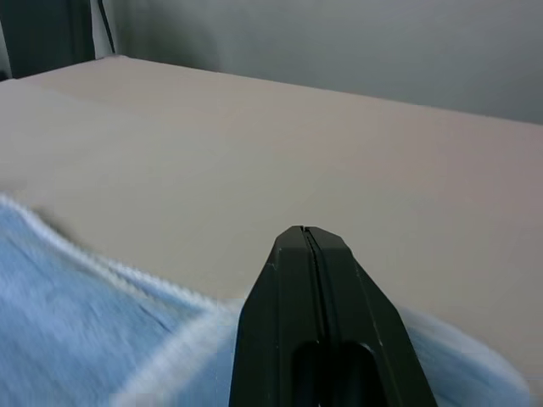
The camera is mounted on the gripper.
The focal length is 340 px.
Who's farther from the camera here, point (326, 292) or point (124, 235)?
Point (124, 235).

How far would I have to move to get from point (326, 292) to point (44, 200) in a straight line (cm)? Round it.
About 23 cm, straight-line.

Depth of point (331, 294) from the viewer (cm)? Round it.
The camera is 7 cm from point (331, 294).

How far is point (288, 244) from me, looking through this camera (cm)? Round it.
Around 8 cm.

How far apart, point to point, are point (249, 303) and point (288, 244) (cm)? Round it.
I get 2 cm.

